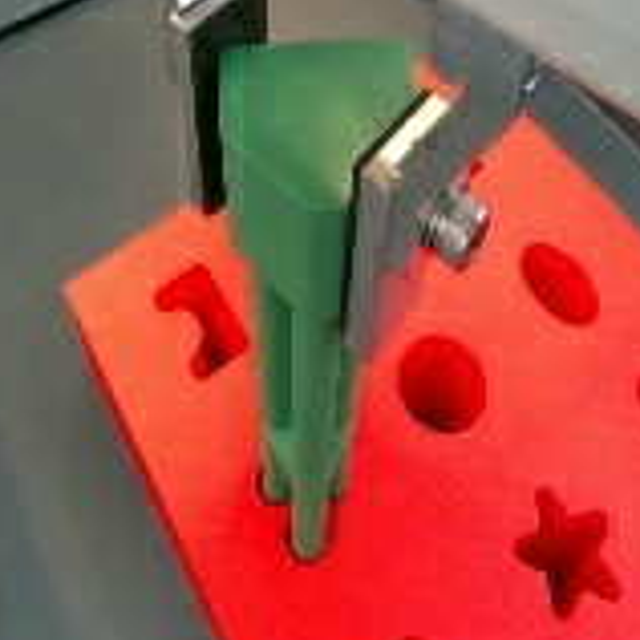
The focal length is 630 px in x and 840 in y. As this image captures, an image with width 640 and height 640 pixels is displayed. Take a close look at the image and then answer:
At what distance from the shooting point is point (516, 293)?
28.0cm

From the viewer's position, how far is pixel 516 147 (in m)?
0.321

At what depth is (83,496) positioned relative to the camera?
275 mm

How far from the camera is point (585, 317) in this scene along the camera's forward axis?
0.291m

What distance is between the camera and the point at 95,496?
0.905 ft

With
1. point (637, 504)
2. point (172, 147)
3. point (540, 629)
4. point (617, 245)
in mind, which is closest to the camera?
point (540, 629)

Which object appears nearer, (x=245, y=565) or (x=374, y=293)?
(x=374, y=293)

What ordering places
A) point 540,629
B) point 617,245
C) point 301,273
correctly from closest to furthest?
point 301,273, point 540,629, point 617,245

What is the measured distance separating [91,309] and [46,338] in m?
0.066

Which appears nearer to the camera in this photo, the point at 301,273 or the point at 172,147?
the point at 301,273

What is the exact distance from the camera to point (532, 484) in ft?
0.786

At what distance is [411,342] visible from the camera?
26.5 centimetres

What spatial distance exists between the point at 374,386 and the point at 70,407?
0.486 ft

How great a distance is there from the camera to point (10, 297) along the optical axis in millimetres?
322

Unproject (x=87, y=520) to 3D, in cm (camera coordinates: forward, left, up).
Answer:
(27.1, 10.4, -6.7)

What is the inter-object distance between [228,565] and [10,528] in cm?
11.7

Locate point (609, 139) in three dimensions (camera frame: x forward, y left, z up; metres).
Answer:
(0.401, -0.173, 0.081)

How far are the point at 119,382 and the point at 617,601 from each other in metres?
0.192

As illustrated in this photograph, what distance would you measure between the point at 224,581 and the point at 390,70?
14.2 cm

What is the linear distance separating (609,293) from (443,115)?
0.203 m

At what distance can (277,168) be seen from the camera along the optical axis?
120 millimetres

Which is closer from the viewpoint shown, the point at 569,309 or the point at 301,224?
the point at 301,224

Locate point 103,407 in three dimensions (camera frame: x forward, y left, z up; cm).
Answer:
(29.6, 10.5, -3.2)
